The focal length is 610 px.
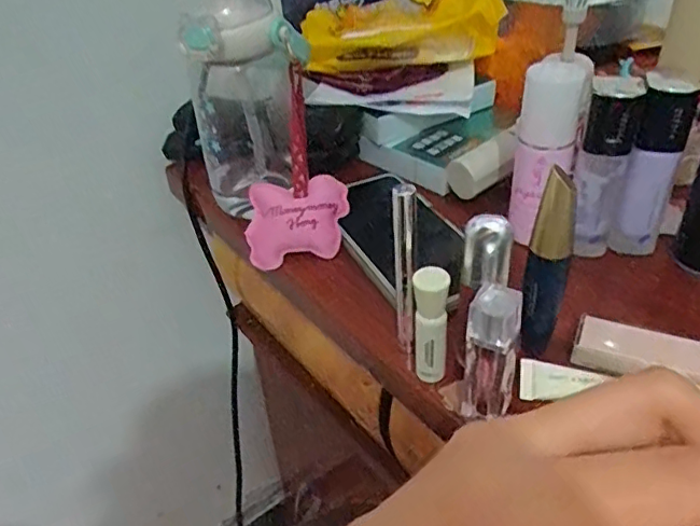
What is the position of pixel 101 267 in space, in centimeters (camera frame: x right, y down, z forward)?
(-25.1, 0.5, 61.3)

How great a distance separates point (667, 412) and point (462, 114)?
0.40 meters

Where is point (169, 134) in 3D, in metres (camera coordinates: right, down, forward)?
(-0.178, -0.127, 0.597)

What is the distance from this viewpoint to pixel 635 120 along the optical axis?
0.38 m

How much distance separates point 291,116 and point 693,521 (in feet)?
1.25

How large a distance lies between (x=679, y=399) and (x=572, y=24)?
1.316 feet

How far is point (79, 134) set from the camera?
0.44 metres

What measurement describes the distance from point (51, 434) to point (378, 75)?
0.56 m

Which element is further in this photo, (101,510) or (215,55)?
(101,510)

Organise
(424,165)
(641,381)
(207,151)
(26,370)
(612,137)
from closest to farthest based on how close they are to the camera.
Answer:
(641,381)
(612,137)
(207,151)
(424,165)
(26,370)

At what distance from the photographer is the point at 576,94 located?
1.272ft

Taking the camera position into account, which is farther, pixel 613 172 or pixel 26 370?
pixel 26 370

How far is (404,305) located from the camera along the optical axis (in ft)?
1.15

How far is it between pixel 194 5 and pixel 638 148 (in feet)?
0.98

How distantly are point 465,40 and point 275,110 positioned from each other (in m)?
0.21

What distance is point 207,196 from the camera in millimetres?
513

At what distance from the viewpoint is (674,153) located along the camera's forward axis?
38.8 centimetres

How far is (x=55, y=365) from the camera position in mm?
676

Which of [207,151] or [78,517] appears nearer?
[207,151]

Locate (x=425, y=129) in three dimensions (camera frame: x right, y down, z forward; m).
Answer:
(0.066, -0.116, 0.530)

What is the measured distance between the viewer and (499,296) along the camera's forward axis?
289 millimetres

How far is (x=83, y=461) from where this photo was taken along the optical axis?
2.468ft

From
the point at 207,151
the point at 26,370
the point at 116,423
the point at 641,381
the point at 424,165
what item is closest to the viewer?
the point at 641,381
